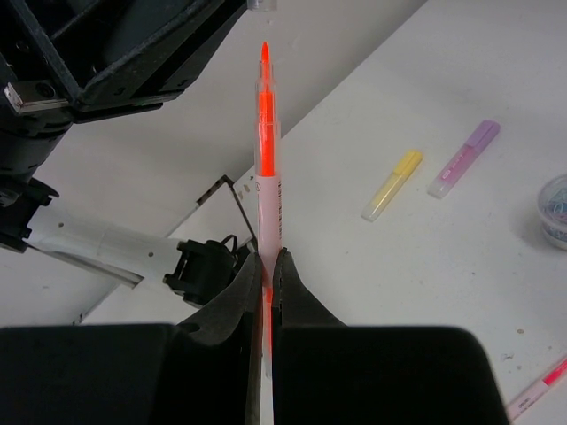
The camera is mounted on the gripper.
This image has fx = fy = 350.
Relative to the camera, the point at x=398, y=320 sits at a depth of 0.400 m.
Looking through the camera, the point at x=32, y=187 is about 0.439 m away.
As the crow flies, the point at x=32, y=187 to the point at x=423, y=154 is 0.520 m.
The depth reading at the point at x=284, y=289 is 0.100 m.
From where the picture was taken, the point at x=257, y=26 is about 0.623 m away.
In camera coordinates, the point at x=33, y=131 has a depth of 0.183 m.
